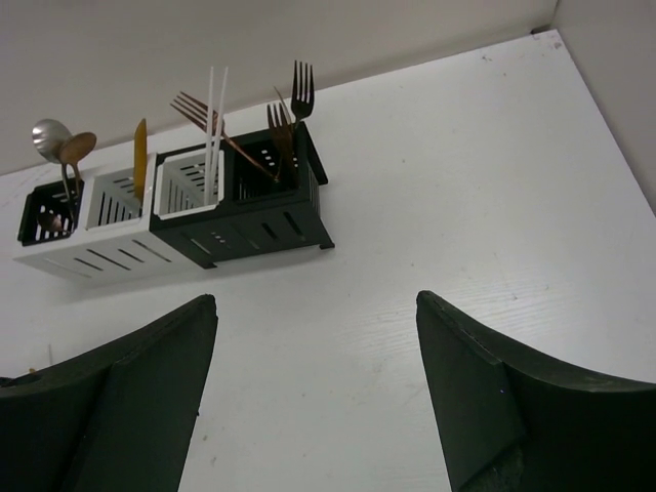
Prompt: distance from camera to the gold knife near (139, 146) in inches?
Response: 18.5 inches

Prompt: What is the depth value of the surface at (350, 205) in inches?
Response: 21.9 inches

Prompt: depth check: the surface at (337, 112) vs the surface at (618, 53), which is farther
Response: the surface at (337, 112)

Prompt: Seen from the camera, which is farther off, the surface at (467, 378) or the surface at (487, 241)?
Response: the surface at (487, 241)

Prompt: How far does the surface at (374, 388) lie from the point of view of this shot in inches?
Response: 18.0 inches

